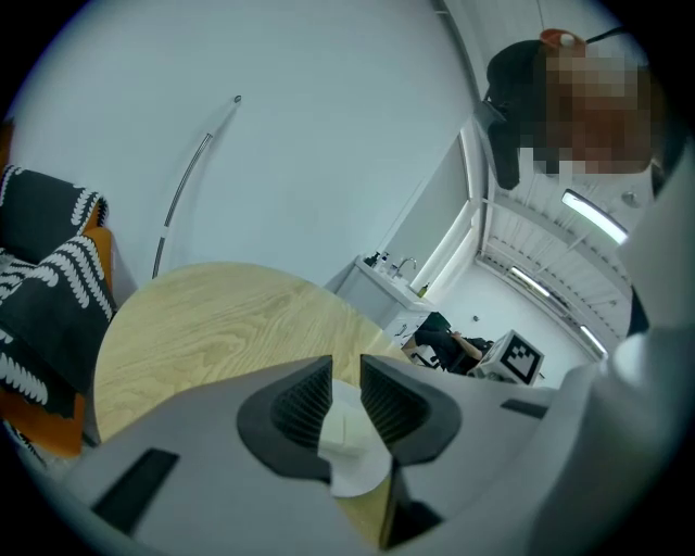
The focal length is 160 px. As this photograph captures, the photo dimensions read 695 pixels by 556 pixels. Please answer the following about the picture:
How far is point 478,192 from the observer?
1.841 metres

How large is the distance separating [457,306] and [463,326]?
54.2 cm

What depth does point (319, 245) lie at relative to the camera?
95.0cm

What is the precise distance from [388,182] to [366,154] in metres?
0.262

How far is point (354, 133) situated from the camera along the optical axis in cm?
67.9

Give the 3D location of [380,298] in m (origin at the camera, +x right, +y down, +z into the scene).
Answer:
(0.215, 0.130, 1.027)

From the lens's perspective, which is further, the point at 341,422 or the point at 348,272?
the point at 348,272

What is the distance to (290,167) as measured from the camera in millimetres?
627

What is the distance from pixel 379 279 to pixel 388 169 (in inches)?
28.19

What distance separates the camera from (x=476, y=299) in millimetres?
3604

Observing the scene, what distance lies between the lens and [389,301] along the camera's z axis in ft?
3.268

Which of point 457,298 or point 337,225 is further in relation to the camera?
point 457,298

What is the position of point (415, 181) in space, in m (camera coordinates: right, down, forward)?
(0.535, -0.751, 1.120)

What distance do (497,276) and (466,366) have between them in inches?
137.86

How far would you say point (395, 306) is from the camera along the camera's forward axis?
0.970m

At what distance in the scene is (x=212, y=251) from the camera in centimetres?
60.9

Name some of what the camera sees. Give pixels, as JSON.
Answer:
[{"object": "plate", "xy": [353, 466]}]

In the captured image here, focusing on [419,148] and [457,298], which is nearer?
[419,148]
